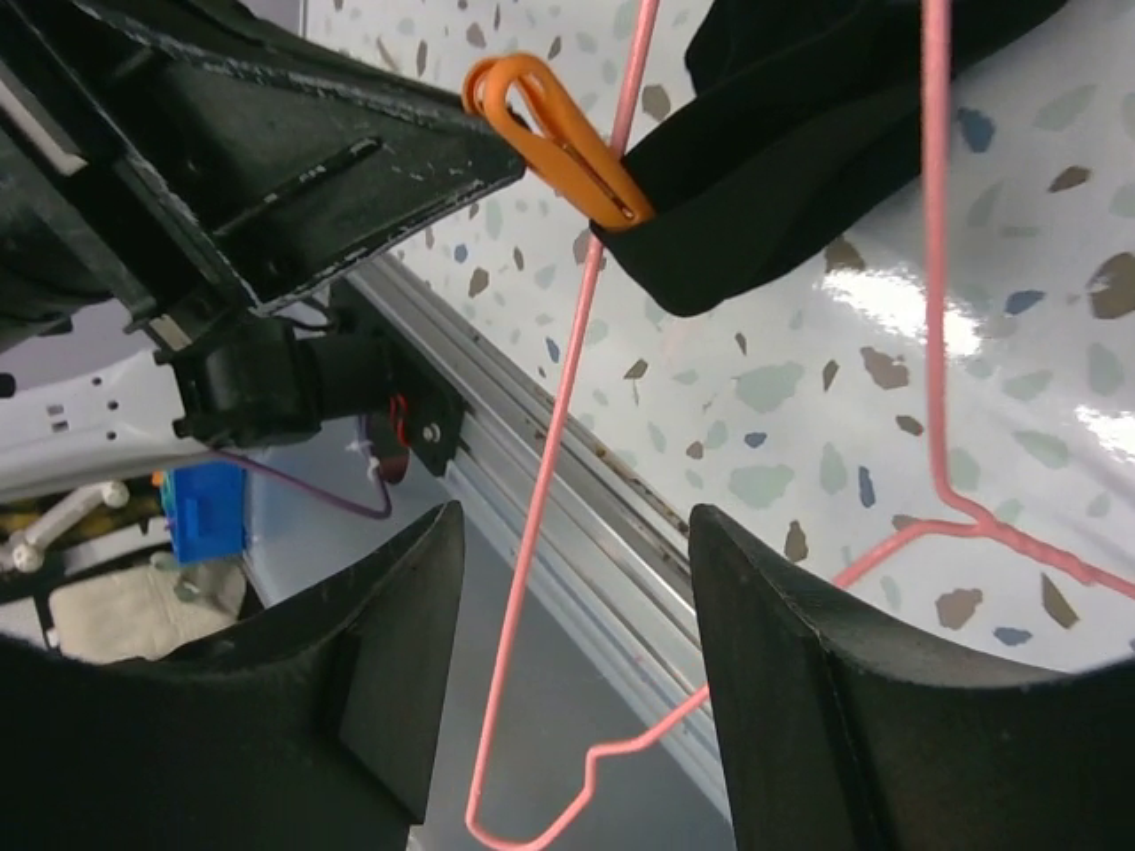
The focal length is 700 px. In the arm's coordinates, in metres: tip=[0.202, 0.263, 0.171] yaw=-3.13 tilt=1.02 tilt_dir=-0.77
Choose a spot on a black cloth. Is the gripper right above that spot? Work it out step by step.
Black cloth: at (731, 204)
Where the gripper would land: (913, 417)
Gap right in the picture: about -0.010 m
Gap up in the picture: about 0.069 m
Picture right, in the arm's axes = (cos(yaw), sin(yaw)) = (cos(-3.13), sin(-3.13)) = (-1.000, -0.012)
Picture up, in the arm's axes = (-sin(yaw), cos(yaw)) = (0.012, -1.000)
Move = gap right * picture right + gap up * picture up = -0.010 * (-1.000, -0.012) + 0.069 * (0.012, -1.000) = (0.011, -0.069) m
Target = tip + move = (0.202, 0.263) + (0.011, -0.069) = (0.213, 0.194) m
Distance to move = sqrt(0.011^2 + (-0.069)^2) = 0.070 m
Lined up (within 0.02 m)? 0.070 >= 0.02, so no
